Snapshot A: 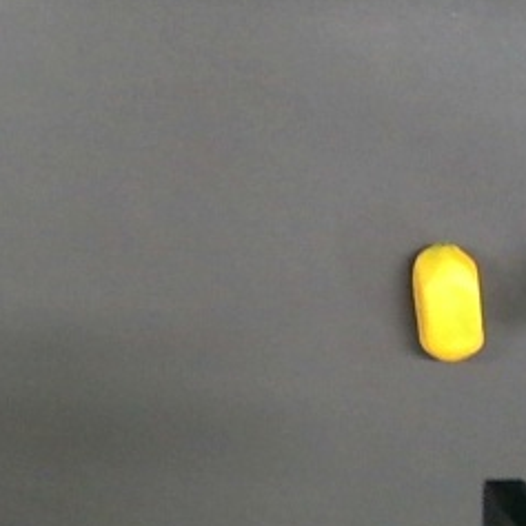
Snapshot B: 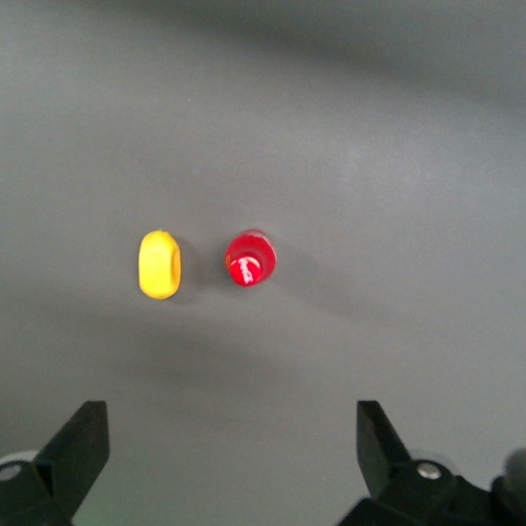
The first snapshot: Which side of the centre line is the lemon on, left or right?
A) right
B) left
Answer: A
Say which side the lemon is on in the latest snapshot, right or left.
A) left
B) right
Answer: A
